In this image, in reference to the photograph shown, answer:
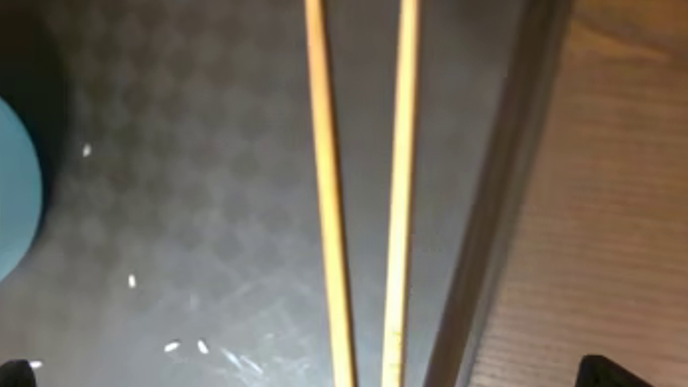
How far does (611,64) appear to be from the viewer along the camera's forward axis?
9.38 inches

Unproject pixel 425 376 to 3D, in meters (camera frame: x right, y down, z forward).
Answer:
(0.032, 0.072, 0.259)

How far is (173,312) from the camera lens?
0.276m

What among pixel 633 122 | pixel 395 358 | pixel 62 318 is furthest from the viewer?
pixel 62 318

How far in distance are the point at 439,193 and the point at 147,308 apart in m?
0.135

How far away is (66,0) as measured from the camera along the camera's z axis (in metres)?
0.268

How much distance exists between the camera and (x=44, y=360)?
11.43 inches

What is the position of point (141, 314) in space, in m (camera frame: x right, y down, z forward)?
(-0.089, 0.053, 0.279)

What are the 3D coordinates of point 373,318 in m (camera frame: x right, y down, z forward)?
(0.012, 0.050, 0.260)

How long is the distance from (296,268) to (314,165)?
0.043m

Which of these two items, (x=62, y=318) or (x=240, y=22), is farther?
(x=62, y=318)

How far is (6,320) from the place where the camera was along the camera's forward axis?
292mm

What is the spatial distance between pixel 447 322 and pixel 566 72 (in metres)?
0.105

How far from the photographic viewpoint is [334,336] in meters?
0.263

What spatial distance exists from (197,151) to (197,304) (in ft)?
0.214

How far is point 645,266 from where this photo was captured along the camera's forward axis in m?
0.245

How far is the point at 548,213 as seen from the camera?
24.8cm

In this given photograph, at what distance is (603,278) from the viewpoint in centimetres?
24.8

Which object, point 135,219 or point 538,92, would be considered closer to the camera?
point 538,92

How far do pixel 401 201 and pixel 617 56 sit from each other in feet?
0.311

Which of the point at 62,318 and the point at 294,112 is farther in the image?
the point at 62,318

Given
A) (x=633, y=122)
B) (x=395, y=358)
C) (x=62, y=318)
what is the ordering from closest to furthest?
1. (x=633, y=122)
2. (x=395, y=358)
3. (x=62, y=318)
